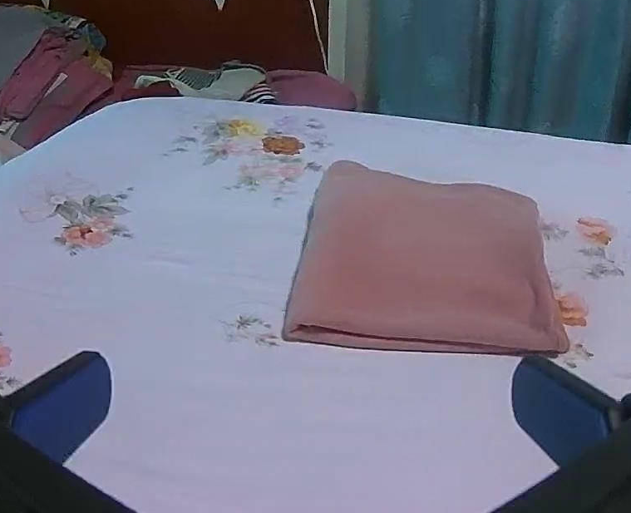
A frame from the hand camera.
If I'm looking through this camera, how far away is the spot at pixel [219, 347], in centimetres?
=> 53 cm
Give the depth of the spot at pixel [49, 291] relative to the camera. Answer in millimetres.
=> 577 mm
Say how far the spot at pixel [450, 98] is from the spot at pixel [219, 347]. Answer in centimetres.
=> 139 cm
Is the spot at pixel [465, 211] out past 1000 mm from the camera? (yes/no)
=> No
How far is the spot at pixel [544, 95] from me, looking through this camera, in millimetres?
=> 1659 mm
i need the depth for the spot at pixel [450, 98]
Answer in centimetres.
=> 173 cm
